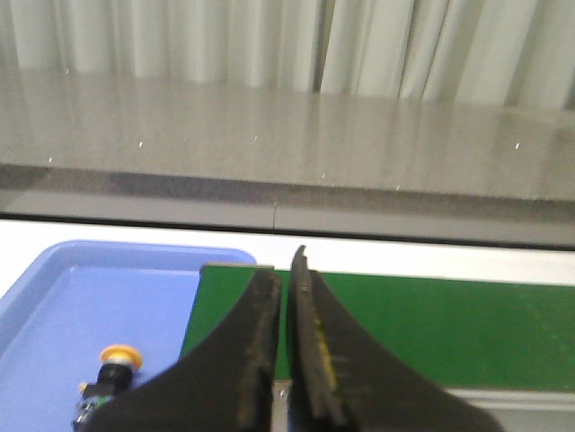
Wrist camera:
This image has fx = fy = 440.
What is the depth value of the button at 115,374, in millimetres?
390
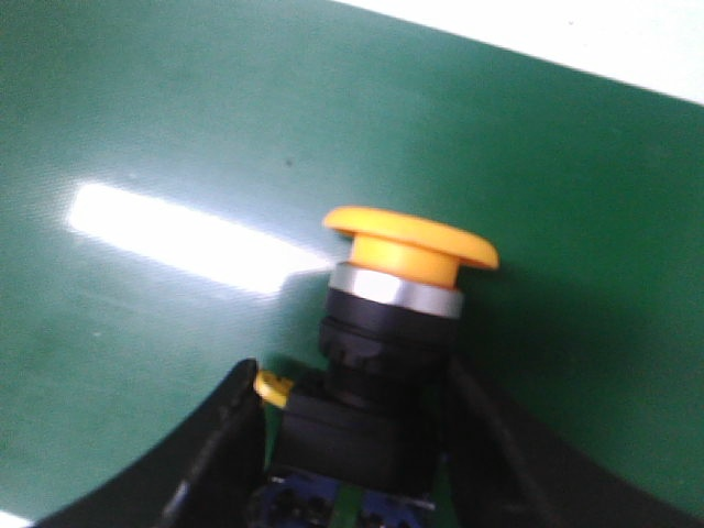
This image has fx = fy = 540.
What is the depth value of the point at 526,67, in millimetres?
146
